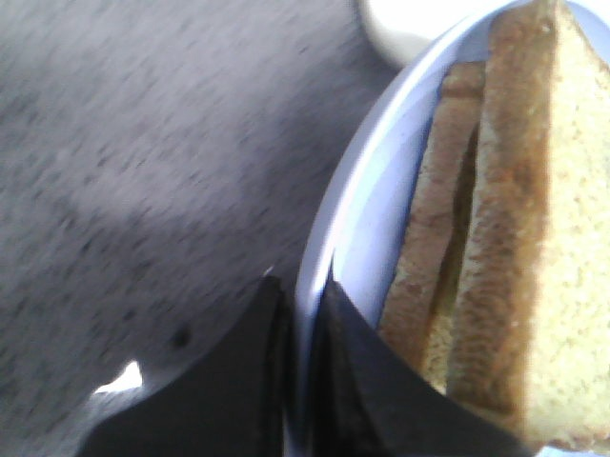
The depth of the spot at x=59, y=145 is 16 cm.
Seen from the camera, of the spot at x=176, y=168 and the spot at x=554, y=358 the further one is the spot at x=176, y=168.
Looking at the spot at x=229, y=123 and the spot at x=502, y=328, what sits nearer the lens is the spot at x=502, y=328.
From where the picture was taken, the spot at x=129, y=341 is about 16 cm away.
The spot at x=165, y=288 is at a depth of 17 cm.
